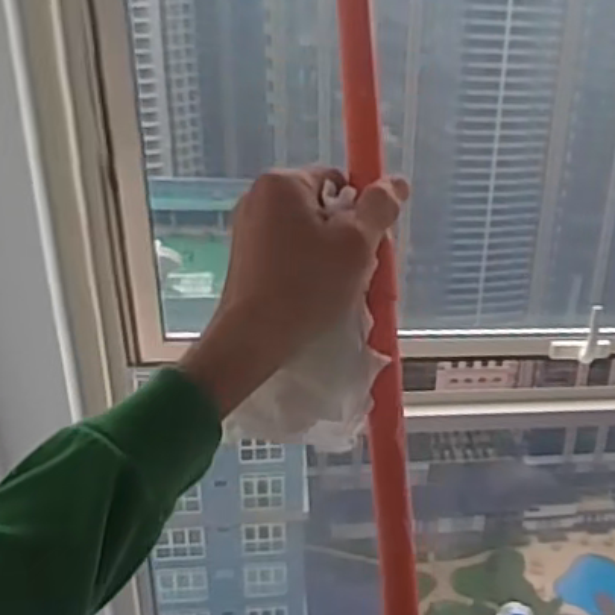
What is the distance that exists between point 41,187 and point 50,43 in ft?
0.546

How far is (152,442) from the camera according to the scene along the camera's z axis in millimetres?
388

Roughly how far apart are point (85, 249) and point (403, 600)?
2.889 feet

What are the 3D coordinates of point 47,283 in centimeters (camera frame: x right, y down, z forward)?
(-31.8, -2.6, 114.2)

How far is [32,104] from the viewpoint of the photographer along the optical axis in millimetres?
1058

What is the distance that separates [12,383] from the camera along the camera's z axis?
115.2 cm

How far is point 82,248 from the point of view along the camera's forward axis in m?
1.201

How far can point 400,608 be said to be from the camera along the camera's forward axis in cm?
42.8

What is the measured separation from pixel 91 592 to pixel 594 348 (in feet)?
3.768

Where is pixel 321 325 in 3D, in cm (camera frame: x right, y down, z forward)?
(0.9, 1.0, 43.4)

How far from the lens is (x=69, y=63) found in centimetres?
111.9

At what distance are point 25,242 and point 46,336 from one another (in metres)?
0.125

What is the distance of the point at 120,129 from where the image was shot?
1.251m

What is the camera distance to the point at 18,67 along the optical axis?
103.0cm

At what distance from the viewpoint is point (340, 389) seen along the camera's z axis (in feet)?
1.482

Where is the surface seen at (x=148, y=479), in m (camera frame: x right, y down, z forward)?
(-0.068, 0.077, 0.387)

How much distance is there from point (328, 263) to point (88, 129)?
842 millimetres
